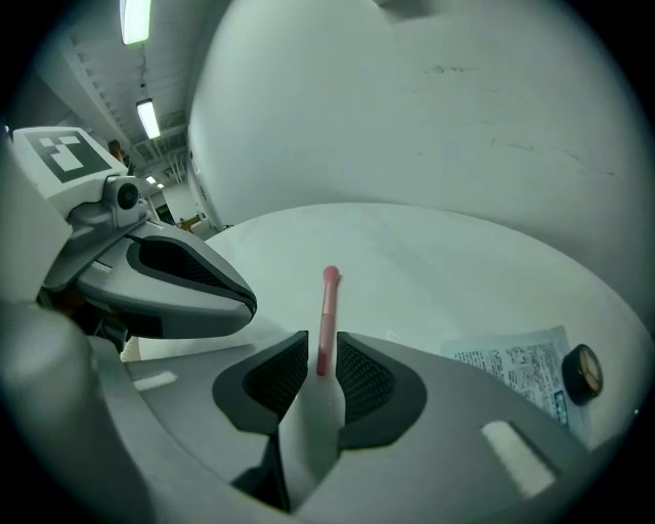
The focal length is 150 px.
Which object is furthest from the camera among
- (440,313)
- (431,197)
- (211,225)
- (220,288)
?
(211,225)

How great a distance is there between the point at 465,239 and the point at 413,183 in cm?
18.5

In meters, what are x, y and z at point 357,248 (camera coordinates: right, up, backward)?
(0.049, 0.018, -0.242)

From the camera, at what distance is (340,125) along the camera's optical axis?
1.144 ft

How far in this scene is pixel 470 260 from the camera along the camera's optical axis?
0.549 feet

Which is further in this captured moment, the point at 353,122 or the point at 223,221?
the point at 223,221

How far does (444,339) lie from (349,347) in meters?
0.087

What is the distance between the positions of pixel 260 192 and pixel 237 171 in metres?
0.342

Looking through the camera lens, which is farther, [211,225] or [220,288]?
[211,225]

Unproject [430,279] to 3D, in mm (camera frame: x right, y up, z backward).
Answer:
(120, -23, -159)

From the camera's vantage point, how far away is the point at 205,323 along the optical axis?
0.235 ft

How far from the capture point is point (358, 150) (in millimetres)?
363

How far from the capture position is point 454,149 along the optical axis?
217mm

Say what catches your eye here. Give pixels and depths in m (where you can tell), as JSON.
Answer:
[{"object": "printed packet", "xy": [512, 363]}, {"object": "thin pink stick", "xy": [328, 317], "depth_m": 0.144}]

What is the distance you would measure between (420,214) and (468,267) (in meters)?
0.195

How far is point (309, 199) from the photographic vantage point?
59.9cm

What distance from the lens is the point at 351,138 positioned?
1.160 feet

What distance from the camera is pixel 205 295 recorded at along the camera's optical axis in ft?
0.248
